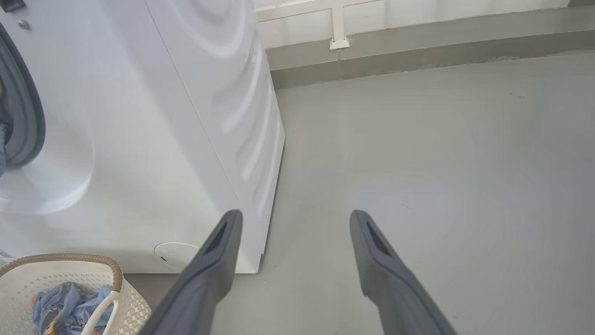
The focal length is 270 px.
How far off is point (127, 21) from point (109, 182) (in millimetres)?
188

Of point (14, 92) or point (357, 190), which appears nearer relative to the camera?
point (14, 92)

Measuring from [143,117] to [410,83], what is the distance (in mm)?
788

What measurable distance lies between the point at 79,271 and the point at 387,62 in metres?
0.93

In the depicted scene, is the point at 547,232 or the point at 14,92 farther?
the point at 547,232

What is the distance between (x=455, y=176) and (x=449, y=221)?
0.12 m

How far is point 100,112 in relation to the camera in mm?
238

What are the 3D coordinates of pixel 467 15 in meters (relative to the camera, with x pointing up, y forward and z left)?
(0.533, 0.970, -0.596)

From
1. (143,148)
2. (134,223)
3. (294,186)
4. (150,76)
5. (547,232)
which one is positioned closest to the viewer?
(150,76)

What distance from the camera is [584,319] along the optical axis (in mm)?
330

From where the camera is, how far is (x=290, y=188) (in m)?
0.60

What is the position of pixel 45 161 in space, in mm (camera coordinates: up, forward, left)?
(7, 316, 312)

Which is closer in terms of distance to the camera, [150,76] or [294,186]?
[150,76]

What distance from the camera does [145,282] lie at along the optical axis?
0.48m

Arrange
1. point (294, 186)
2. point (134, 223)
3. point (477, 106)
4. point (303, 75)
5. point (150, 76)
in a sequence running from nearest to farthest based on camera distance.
point (150, 76) < point (134, 223) < point (294, 186) < point (477, 106) < point (303, 75)

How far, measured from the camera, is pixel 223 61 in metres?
0.36

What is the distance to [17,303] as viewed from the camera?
41.2 cm

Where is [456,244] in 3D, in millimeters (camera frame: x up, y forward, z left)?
(-123, 440, -254)

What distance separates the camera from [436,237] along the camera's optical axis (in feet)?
1.49

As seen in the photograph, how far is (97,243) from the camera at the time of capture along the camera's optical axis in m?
0.41

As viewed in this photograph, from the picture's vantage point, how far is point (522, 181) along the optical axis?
506 mm

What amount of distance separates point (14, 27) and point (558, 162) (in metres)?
0.80

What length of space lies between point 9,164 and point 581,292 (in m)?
0.77
